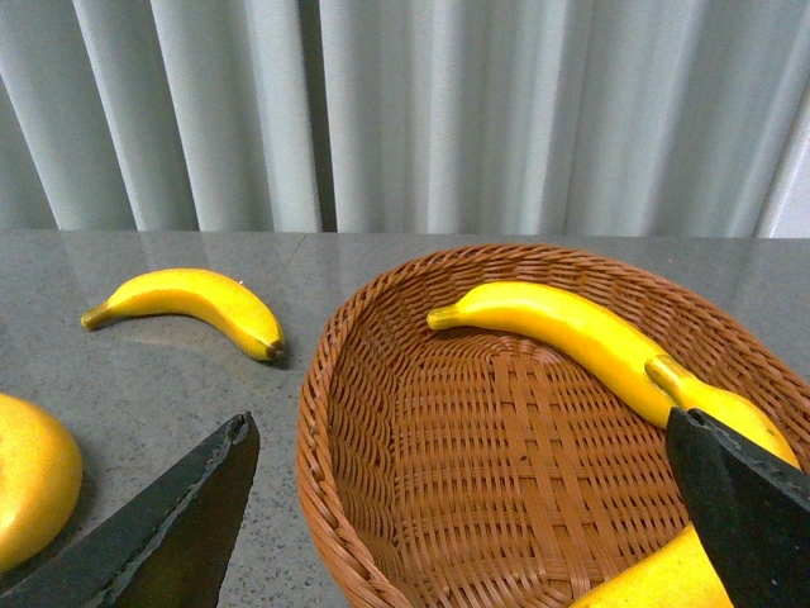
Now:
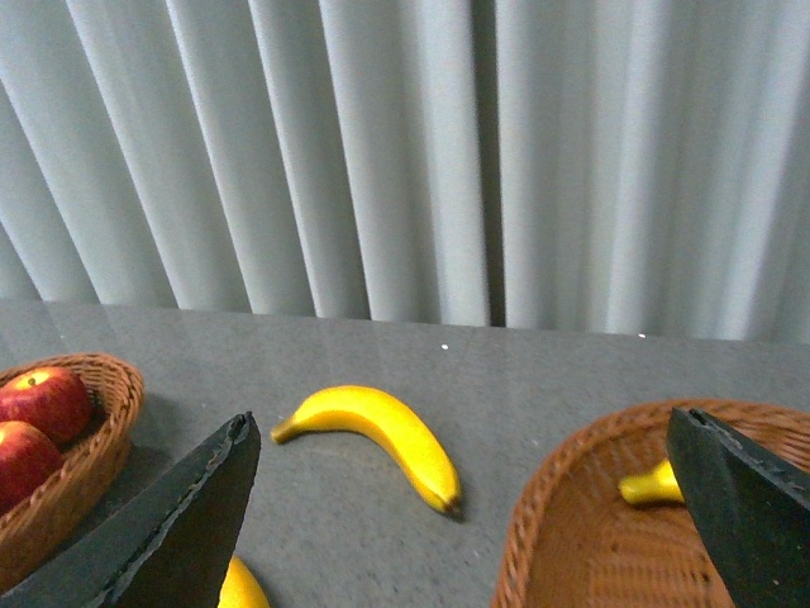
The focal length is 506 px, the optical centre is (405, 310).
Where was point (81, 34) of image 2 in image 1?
out of view
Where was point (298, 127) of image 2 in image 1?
[104, 13]
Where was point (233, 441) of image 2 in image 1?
on the gripper
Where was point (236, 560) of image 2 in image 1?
[32, 400]
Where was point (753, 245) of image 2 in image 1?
[542, 155]
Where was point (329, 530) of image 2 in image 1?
[148, 389]
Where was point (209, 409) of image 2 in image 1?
[3, 310]
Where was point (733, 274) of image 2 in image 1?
[529, 183]
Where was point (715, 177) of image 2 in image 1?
[512, 95]
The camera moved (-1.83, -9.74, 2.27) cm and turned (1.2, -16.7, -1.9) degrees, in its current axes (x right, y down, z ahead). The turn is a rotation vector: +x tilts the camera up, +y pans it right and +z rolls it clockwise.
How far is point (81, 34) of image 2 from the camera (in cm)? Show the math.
Same point in image 1: out of view, so can't triangulate
Depth: about 55.9 cm
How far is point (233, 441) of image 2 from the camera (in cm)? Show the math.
Same point in image 1: it moves with the camera, so can't triangulate
Depth: about 8.9 cm
